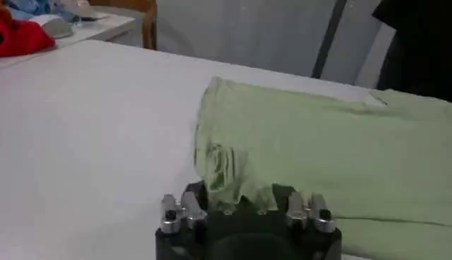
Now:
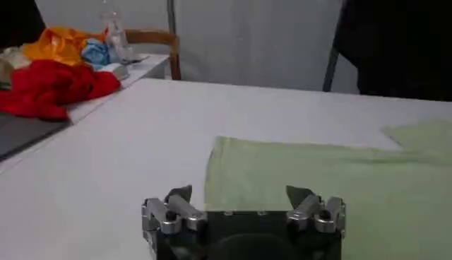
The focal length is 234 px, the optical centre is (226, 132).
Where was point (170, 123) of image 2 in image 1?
[106, 100]
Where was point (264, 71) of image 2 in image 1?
[251, 51]
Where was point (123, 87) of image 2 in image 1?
[56, 47]
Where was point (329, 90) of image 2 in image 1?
[318, 76]
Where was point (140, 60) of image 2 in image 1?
[95, 19]
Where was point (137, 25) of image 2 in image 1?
out of view
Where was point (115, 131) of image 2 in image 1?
[16, 104]
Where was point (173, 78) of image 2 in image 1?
[145, 50]
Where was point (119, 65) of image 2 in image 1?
[57, 17]
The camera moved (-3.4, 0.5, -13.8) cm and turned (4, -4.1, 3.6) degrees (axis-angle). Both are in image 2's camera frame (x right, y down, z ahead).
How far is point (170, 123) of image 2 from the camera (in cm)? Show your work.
In image 1: (106, 100)
Lens distortion: small
Without the rotation = (106, 100) rotated by (-4, 4.1, -3.6) degrees = (126, 124)
Shift in x = 126 - 170 = -44 px
Pixels from centre = 126 - 226 = -100 px
Depth = (focal length * move right - pixels from centre * move ahead) / shift = (234 * (-3.4) - (-100) * (-13.8)) / (-44) = (-795.6 - 1380) / (-44) = -2175.6 / (-44) = 49.4 cm
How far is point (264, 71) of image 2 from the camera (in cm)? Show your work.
In image 1: (251, 51)
Lens distortion: small
Without the rotation = (251, 51) rotated by (-4, 4.1, -3.6) degrees = (263, 66)
Shift in y = 66 - 71 = -5 px, too small to triangulate
Depth ≈ 188.4 cm
